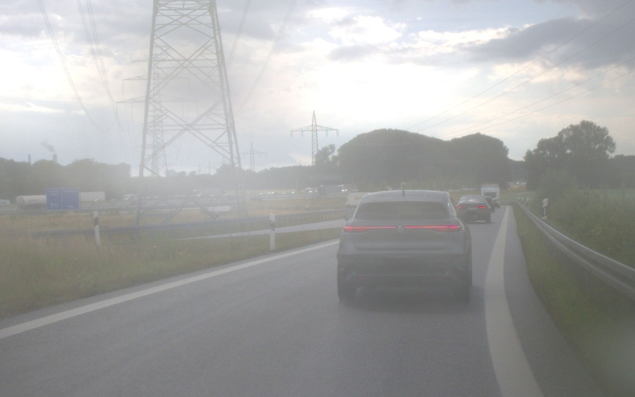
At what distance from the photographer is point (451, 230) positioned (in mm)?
14691

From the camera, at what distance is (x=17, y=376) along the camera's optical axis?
31.2ft

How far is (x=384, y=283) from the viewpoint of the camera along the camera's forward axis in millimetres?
14773

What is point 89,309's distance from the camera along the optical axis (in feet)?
48.9

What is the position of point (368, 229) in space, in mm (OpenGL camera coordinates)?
(633, -388, -14801)

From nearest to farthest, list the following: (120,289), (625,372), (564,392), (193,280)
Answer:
(564,392)
(625,372)
(120,289)
(193,280)

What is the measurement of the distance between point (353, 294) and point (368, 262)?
1.44 ft

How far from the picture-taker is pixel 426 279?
14.7 metres

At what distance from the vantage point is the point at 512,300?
16487 millimetres

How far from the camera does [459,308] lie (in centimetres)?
1467

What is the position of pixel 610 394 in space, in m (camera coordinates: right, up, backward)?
(2.23, -1.47, -9.06)

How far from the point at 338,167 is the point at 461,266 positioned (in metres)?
1.96

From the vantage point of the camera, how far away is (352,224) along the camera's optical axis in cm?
1475

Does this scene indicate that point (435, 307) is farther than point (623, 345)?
Yes

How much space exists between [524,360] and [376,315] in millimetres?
4275

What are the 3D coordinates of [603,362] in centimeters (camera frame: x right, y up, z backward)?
(254, -144, -1057)

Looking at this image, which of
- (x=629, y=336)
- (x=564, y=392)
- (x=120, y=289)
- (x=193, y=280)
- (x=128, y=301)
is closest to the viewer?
(x=564, y=392)

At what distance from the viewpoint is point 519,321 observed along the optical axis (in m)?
13.9

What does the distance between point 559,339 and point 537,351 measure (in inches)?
41.4

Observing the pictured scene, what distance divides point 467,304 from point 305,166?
2620 millimetres

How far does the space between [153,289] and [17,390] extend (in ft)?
31.2

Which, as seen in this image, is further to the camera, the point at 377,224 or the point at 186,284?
the point at 186,284

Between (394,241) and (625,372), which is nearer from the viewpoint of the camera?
(625,372)
